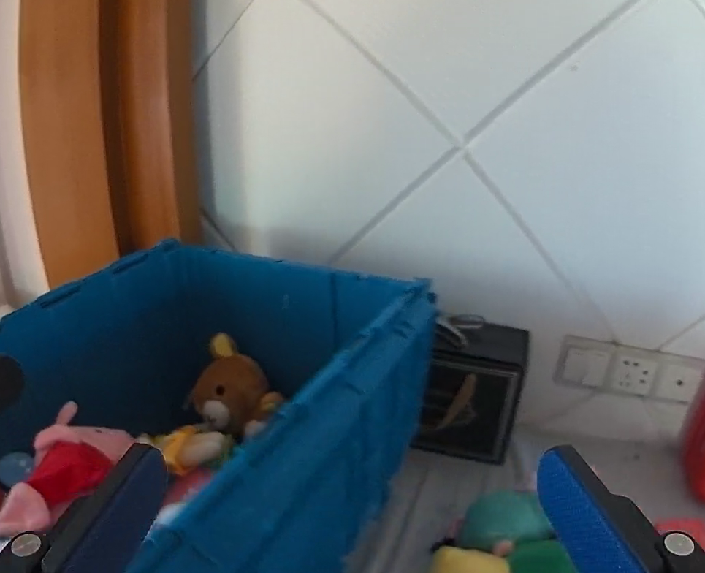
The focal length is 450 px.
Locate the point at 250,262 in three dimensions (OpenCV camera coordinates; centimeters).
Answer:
(-13.4, -3.2, 57.7)

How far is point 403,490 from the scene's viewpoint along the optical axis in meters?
0.56

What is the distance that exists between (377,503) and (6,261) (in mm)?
1363

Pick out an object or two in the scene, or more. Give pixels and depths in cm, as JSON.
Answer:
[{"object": "brown bear", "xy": [231, 387], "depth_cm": 55.5}, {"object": "black box", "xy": [472, 395], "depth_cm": 56.6}, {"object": "blue plastic crate", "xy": [253, 548], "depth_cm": 21.1}]

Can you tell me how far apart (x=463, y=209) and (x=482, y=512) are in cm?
40.0

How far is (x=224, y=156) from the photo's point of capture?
0.72m

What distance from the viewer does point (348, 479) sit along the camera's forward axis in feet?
1.08

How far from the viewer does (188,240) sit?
705 millimetres

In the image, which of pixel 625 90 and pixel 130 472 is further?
pixel 625 90

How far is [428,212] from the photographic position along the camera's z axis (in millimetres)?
633

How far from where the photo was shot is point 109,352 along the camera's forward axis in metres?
0.53

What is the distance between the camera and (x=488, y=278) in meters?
0.63

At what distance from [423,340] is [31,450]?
483mm

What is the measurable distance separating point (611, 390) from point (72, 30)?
1.07m

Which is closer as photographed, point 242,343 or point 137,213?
point 242,343

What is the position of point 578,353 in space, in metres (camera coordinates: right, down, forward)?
(0.337, 0.096, 0.604)

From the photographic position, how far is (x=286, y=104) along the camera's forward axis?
65.2cm

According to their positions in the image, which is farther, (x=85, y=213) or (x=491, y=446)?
(x=85, y=213)
